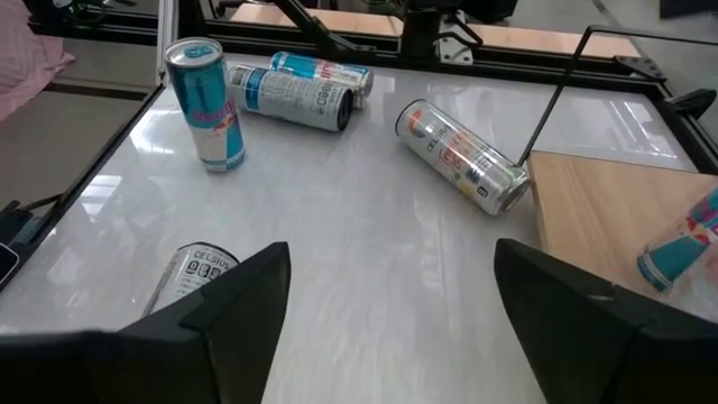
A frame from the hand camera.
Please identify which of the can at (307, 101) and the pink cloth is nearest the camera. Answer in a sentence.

Of the can at (307, 101) and the pink cloth, the lower depth value goes to the can.

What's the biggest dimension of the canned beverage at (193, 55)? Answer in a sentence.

The longest measurement of the canned beverage at (193, 55) is around 0.137 m.

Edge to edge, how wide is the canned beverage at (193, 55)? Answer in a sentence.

A grasp on the canned beverage at (193, 55) requires a jaw opening of about 0.049 m.

